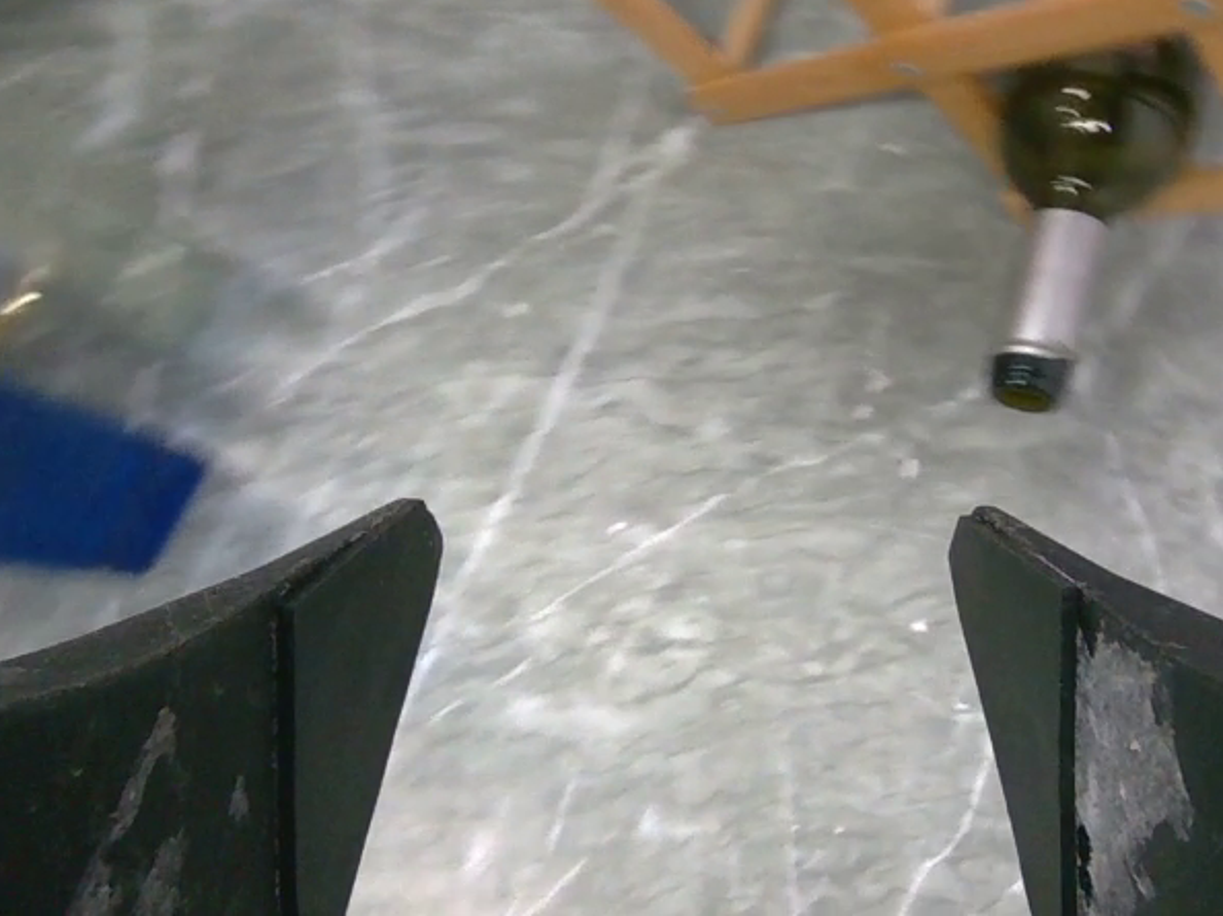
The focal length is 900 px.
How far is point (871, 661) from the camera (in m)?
0.37
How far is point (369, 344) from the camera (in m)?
0.40
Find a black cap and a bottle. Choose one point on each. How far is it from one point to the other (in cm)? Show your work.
Black cap: at (1030, 375), depth ~ 31.0 cm
Bottle: at (1096, 108), depth ~ 32.0 cm
Offset across the image ~ 10.1 cm
Depth offset = 32.0 - 31.0 = 1.0 cm
Distance = sqrt(offset across the image**2 + depth offset**2) = sqrt(10.1**2 + 1.0**2) = 10.1 cm
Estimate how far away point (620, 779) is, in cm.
35.9
